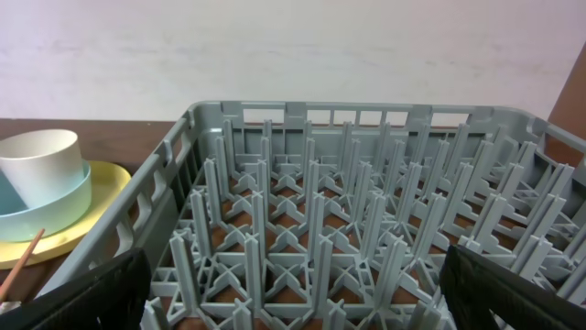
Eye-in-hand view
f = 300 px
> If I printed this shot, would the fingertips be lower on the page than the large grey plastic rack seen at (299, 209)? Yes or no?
Yes
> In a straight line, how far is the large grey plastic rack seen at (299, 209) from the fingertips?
Roughly 27.7 centimetres
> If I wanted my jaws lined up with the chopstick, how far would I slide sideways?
24.0 centimetres left
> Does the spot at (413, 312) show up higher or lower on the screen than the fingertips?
Lower
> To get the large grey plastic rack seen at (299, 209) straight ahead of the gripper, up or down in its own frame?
Down
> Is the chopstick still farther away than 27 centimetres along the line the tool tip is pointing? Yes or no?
No
